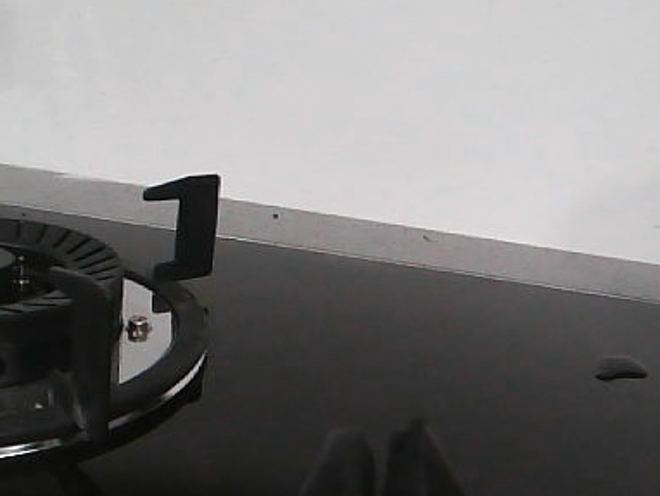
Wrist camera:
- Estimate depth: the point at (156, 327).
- 14.5 inches.
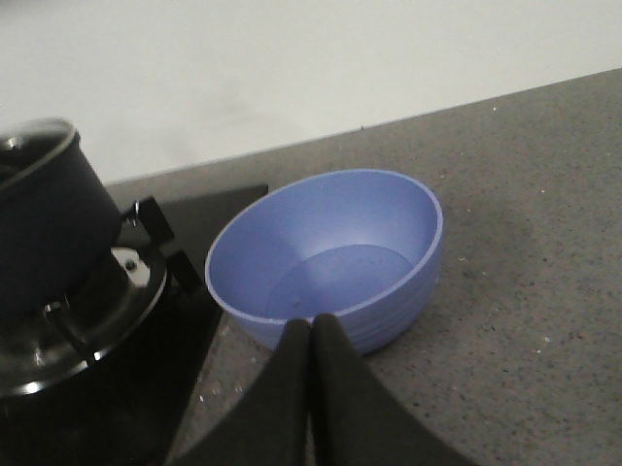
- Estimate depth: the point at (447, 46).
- 20.6 inches.
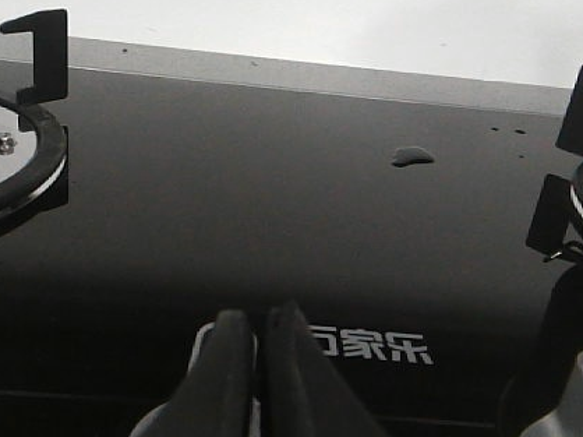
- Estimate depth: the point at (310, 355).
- 3.8 inches.
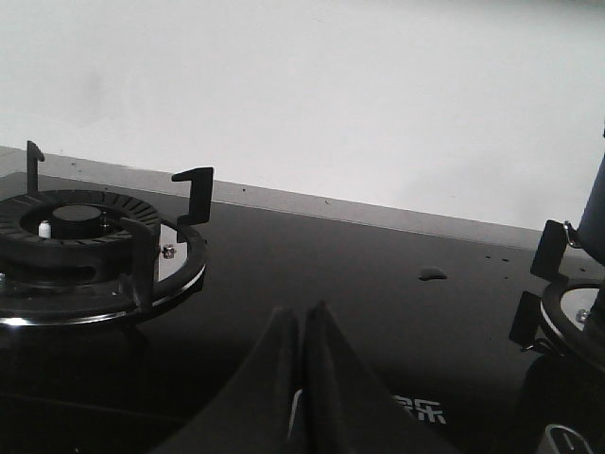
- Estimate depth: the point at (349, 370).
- 3.3 inches.
